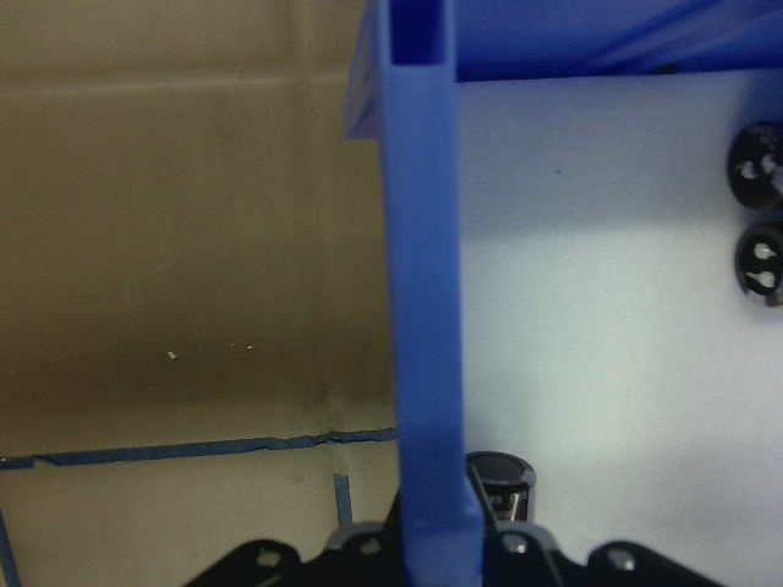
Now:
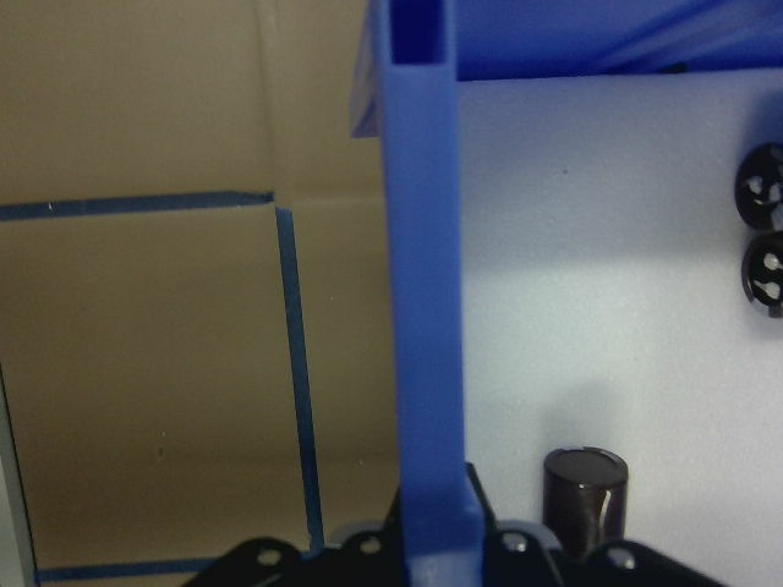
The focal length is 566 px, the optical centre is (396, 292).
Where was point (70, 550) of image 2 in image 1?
out of view
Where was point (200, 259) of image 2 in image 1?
out of view
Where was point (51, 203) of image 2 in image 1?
out of view
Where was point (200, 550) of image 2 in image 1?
out of view
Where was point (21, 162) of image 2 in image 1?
out of view
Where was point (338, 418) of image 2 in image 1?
out of view
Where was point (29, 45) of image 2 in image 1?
out of view
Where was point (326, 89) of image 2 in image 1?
out of view
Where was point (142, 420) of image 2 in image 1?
out of view
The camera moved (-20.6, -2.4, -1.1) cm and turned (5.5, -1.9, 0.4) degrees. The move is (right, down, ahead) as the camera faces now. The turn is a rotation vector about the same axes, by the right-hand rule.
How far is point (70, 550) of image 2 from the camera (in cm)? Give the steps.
Same point in image 1: out of view, so can't triangulate
Estimated depth: about 38.4 cm
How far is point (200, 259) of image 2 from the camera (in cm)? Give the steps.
Same point in image 1: out of view, so can't triangulate
Estimated depth: about 35.8 cm
